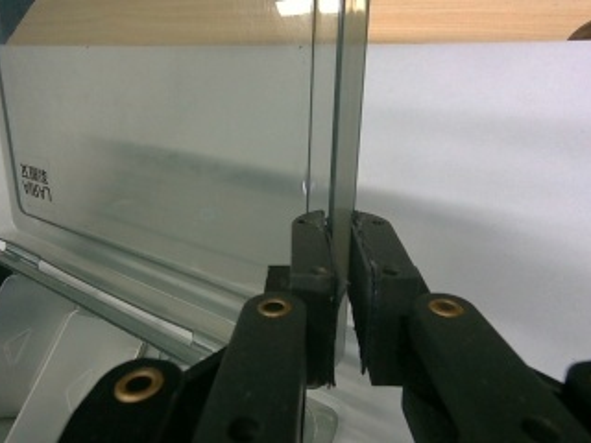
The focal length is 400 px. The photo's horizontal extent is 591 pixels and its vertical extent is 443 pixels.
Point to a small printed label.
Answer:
(36,179)

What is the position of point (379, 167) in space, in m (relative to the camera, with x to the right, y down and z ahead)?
(0.036, -0.023, 0.170)

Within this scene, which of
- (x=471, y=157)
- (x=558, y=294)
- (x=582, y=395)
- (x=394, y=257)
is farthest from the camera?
(x=471, y=157)

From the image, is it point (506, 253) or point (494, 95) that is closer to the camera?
point (506, 253)

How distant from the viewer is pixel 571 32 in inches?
7.14

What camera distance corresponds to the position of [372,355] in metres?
0.08

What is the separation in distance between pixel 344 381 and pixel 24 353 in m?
0.15

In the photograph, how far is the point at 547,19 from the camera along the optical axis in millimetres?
188

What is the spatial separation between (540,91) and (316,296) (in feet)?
0.44

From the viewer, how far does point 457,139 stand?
0.16 m

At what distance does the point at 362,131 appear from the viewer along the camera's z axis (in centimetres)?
18.0

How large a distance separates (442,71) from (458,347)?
0.15 metres

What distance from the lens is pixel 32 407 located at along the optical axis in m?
0.13

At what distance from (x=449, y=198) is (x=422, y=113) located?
0.139 ft

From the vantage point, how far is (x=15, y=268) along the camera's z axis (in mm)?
176

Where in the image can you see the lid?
(163, 157)

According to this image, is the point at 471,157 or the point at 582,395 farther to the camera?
the point at 471,157

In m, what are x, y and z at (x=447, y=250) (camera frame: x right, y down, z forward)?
(0.056, 0.010, 0.145)

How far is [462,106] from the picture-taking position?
0.16 meters
